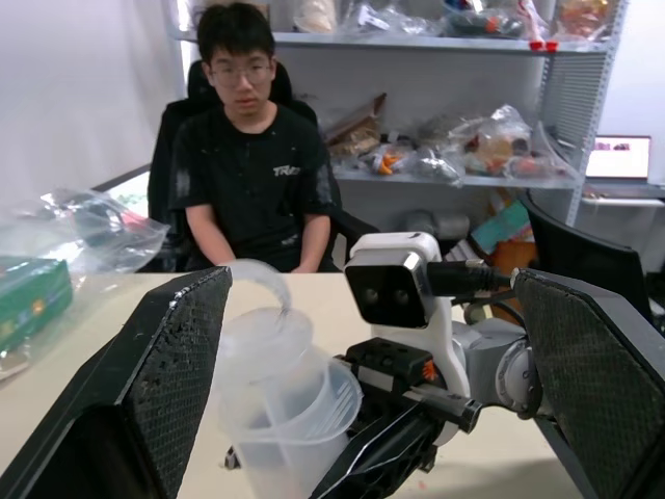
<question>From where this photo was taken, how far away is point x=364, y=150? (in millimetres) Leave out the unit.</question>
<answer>1494</answer>
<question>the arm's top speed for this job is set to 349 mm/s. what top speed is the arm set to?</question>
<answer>349 mm/s</answer>
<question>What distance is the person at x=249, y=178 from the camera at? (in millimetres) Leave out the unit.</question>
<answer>1063</answer>
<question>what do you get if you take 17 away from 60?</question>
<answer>43</answer>
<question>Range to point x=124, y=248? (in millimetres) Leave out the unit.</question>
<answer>580</answer>
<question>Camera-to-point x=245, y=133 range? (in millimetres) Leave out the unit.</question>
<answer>1054</answer>
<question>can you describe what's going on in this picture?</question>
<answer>someone in a black t-shirt and glasses is sitting at a pale table, facing the camera. in front of them is a robot arm with a white and black gripper, next to some clear plastic cups. behind them are metal shelves holding lots of stuff in plastic bags.</answer>
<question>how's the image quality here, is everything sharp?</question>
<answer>a bit soft, with some blur on the cups</answer>
